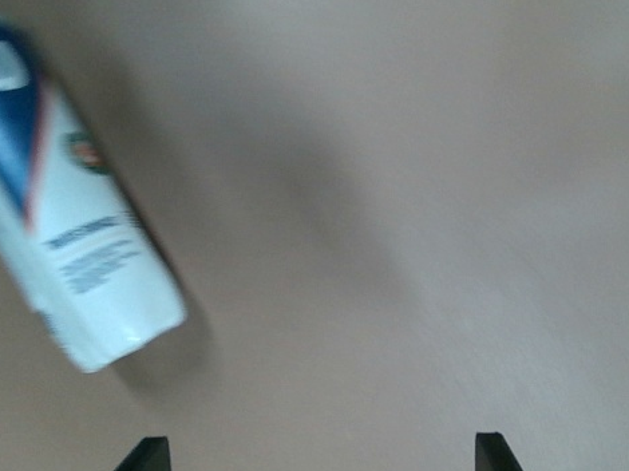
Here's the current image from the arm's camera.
Question: Guess how far the spot at 205,402 is from the lens. Use centimetres. Answer in a sentence.
Answer: The distance between the lens and the spot at 205,402 is 36.7 centimetres.

Question: how far away is the spot at 4,220 from the camera in this shot
Use centimetres. Answer in a sentence.
Answer: The image puts the spot at 4,220 at a depth of 28.9 centimetres.

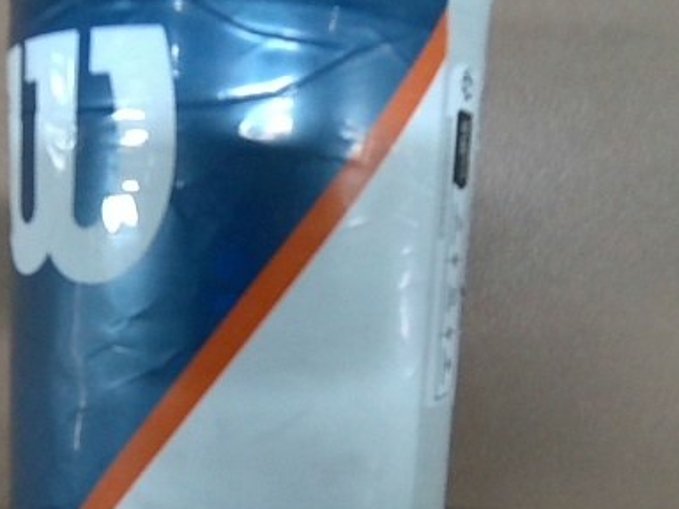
Question: Guess how far the spot at 467,393 is from the lens. Use centimetres. Answer in a sentence.
Answer: The distance between the lens and the spot at 467,393 is 15.6 centimetres.

Question: how far away is the spot at 476,377 from the camera in this shot
Use centimetres. Answer in a sentence.
Answer: The image puts the spot at 476,377 at a depth of 15.6 centimetres.

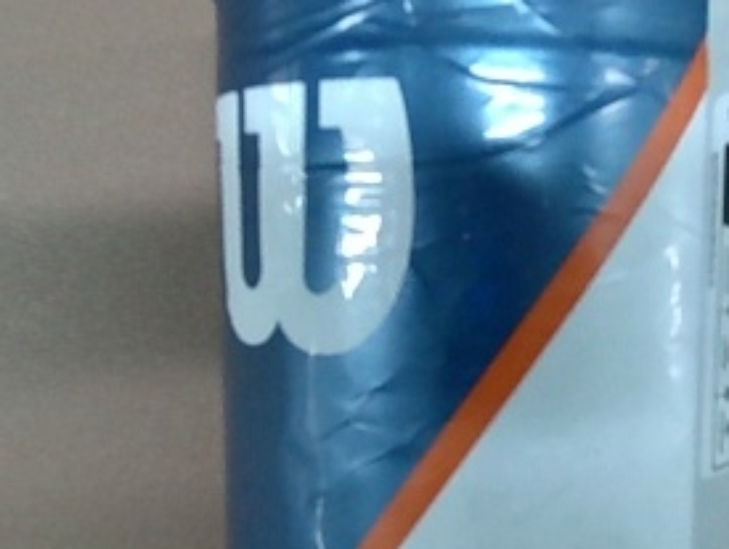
Question: Guess how far the spot at 377,311 is from the lens. Use centimetres. Answer in a sentence.
Answer: The distance between the lens and the spot at 377,311 is 11.3 centimetres.

Question: how far away is the spot at 107,237 from the camera in this shot
Use centimetres. Answer in a sentence.
Answer: The image puts the spot at 107,237 at a depth of 19.7 centimetres.

